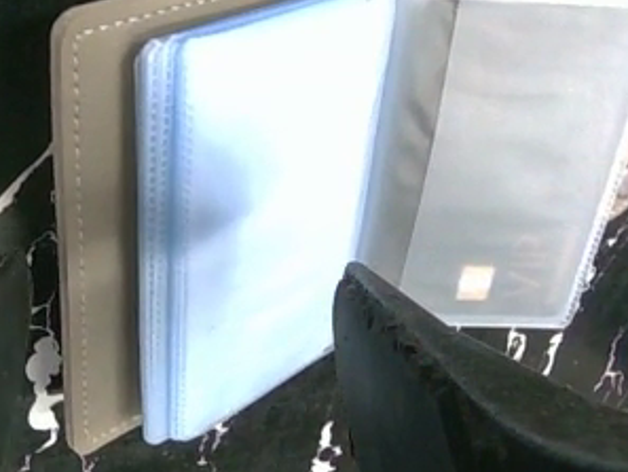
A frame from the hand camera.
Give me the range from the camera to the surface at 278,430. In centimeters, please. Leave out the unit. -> 25.1
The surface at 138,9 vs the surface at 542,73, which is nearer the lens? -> surface at 138,9
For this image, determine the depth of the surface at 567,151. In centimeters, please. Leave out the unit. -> 20.5
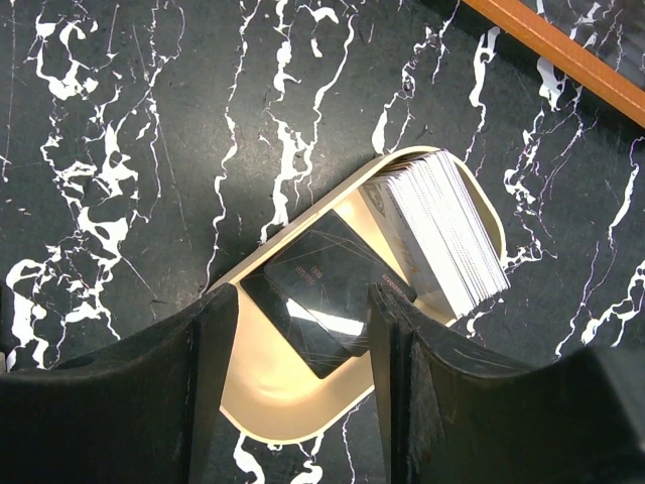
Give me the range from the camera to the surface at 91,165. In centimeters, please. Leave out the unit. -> 22.3
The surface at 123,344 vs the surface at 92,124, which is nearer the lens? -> surface at 123,344
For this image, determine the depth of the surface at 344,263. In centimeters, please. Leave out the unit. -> 24.6
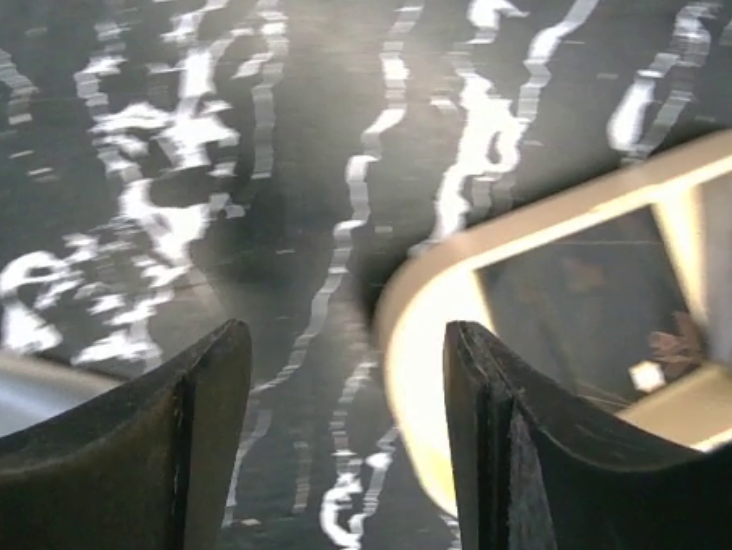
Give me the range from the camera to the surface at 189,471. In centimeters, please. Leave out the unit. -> 9.8
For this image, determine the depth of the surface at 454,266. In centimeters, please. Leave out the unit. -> 20.8
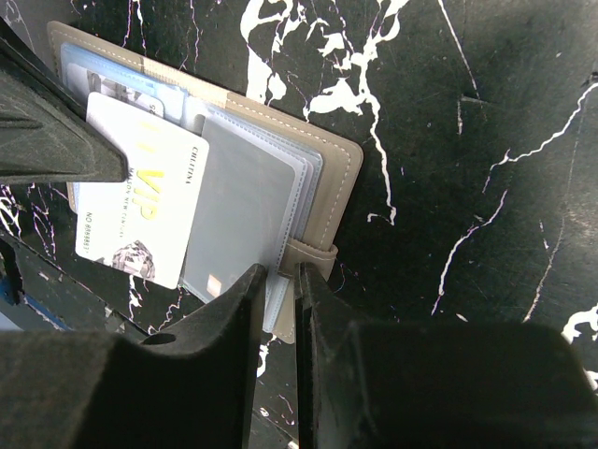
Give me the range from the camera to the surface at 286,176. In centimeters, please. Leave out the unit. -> 13.1
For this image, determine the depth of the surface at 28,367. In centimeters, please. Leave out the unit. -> 3.1
